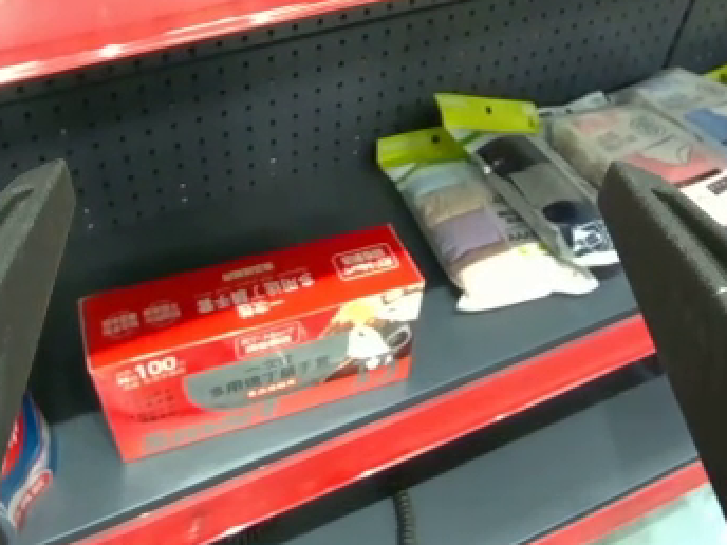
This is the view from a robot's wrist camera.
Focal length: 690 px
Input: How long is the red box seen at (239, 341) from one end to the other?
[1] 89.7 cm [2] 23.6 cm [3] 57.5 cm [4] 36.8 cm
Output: 2
